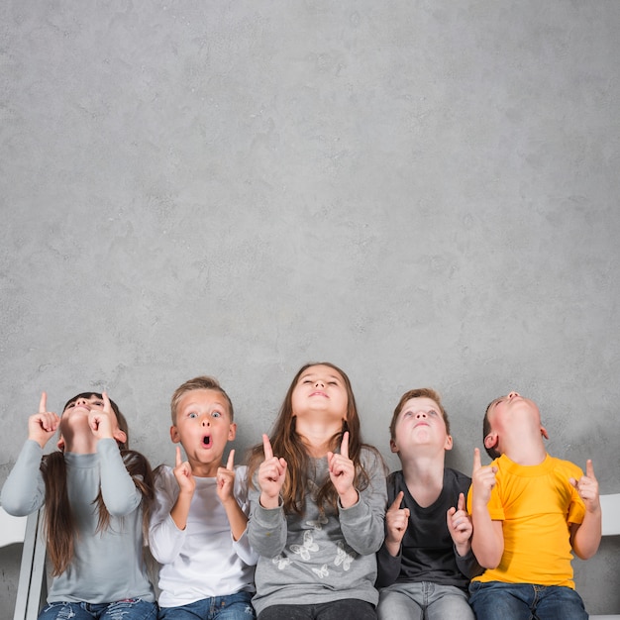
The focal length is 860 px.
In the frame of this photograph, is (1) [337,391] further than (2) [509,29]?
No

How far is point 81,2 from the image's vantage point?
8.89 feet

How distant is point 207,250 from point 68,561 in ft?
3.26

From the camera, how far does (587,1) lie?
9.26 ft

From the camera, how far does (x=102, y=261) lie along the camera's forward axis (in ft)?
8.61

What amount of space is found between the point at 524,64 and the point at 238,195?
3.35ft

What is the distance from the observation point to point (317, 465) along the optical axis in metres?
2.24

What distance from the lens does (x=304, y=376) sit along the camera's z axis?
2344 mm

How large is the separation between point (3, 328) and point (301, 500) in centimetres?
108

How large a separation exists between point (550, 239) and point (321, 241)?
2.39 feet

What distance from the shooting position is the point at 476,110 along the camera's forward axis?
2744 millimetres

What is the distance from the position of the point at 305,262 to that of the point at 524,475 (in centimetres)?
92

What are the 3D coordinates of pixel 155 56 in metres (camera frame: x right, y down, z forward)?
(-0.49, -0.80, 2.70)

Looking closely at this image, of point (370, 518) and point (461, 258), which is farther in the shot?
point (461, 258)

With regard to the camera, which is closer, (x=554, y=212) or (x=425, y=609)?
(x=425, y=609)

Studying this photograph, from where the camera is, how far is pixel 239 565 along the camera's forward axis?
7.33 ft

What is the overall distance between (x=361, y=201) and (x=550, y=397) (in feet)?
2.79

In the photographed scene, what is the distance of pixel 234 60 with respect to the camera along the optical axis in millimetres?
2715

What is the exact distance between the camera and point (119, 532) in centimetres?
223

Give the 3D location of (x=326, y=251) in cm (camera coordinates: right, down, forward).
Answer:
(5, -18, 267)

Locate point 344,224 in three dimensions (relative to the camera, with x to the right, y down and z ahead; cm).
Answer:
(11, -27, 268)
